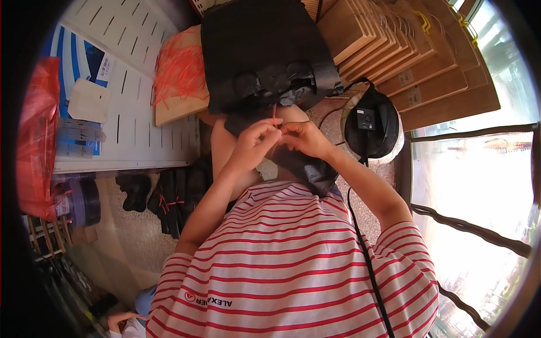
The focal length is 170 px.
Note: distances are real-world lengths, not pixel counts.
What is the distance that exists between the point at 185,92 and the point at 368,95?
0.647 metres

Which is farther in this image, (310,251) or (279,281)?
(310,251)

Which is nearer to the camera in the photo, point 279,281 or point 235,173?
point 279,281

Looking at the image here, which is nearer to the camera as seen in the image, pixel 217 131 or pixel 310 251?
pixel 310 251

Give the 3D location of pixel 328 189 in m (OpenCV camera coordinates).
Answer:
(0.123, 0.060, 0.433)

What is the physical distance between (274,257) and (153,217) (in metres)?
1.185

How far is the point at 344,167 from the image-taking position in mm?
365

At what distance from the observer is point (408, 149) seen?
83.2 centimetres

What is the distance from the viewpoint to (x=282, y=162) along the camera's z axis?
1.395 ft

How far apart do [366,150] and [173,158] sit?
76.7 centimetres

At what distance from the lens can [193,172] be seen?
764mm

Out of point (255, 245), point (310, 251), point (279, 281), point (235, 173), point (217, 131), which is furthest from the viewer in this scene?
point (217, 131)

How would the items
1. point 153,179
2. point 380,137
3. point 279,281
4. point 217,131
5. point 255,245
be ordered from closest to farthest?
point 279,281, point 255,245, point 217,131, point 380,137, point 153,179

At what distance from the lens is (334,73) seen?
0.408 metres

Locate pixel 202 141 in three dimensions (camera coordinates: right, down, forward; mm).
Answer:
(-473, -142, 959)

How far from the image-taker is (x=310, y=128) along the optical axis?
0.366 metres

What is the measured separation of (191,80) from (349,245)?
0.597 meters

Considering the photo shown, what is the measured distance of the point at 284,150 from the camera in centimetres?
42.1

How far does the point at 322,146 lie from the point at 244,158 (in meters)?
0.169

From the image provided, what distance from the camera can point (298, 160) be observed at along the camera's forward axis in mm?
417

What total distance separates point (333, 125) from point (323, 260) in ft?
2.787

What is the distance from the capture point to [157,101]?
0.473 metres

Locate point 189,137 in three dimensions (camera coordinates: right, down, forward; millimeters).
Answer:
(-480, -147, 814)
